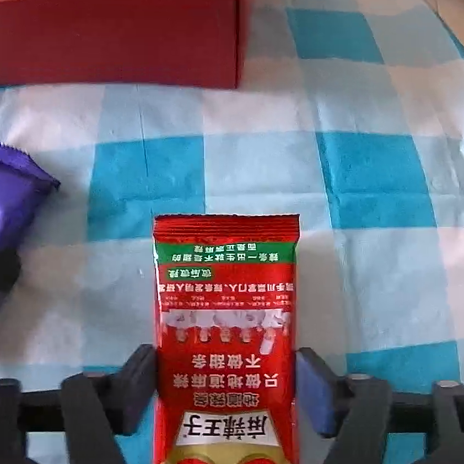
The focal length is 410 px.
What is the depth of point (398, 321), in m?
0.17
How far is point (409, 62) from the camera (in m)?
0.22
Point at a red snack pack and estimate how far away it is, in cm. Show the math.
Location: (224, 271)
Opposite edges: (157, 342), (293, 342)
Size in pixels = 293 - 157 = 136 px
Physical size ~ 4.8 cm
Depth = focal length * physical size / size in pixels = 410 * 4.8 / 136 = 14.5 cm
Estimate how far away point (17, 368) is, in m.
0.17
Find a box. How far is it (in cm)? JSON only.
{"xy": [178, 32], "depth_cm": 17.4}
